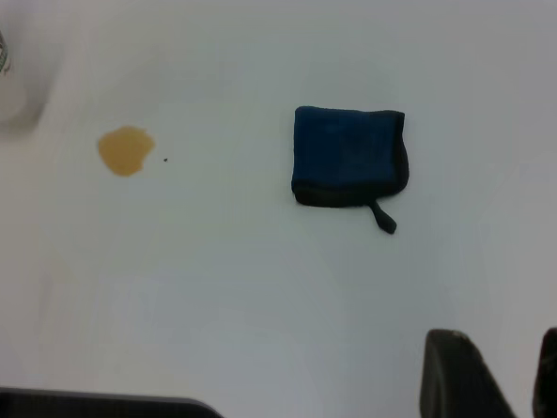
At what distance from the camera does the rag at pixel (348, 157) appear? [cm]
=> 56.9cm
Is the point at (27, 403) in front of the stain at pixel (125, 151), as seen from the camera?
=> yep
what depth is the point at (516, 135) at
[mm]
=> 595mm
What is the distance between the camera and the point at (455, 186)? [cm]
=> 56.5cm
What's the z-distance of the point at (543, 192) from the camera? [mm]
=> 557mm
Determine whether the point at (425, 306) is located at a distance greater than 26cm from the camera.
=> yep
